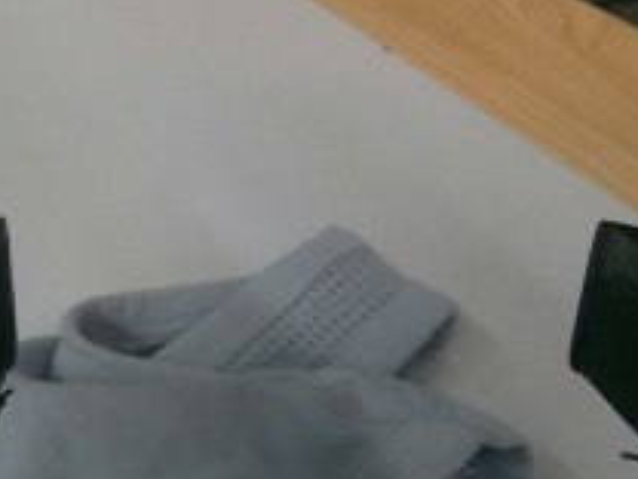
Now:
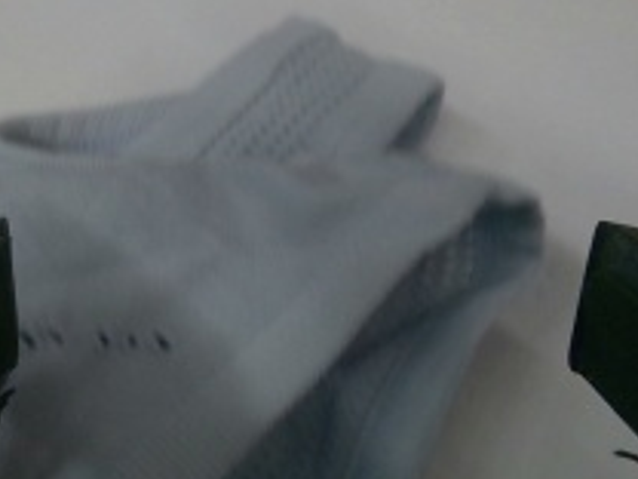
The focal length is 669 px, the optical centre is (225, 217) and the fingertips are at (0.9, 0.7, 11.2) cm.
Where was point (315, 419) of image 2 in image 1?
out of view
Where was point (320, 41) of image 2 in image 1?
[360, 253]
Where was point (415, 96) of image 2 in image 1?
[433, 320]
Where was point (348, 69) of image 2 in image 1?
[380, 283]
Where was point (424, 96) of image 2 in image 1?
[441, 321]
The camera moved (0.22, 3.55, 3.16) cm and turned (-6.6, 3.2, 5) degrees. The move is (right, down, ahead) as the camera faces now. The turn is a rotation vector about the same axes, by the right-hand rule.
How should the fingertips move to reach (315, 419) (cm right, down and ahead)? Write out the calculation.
Same point in image 1: out of view, so can't triangulate
Depth by eye ≈ 12.9 cm
Right of the camera = (x - centre x) * depth / focal length = (315 - 225) * 12.9 / 669 = 1.7 cm
Down from the camera = (y - centre y) * depth / focal length = (419 - 217) * 12.9 / 669 = 3.9 cm
From the fingertips = (right, down, depth) - fingertips = (1.7, 3.9, 12.9) - (0.9, 0.7, 11.2) = (0.8, 3.2, 1.7) cm
Between the fingers? no
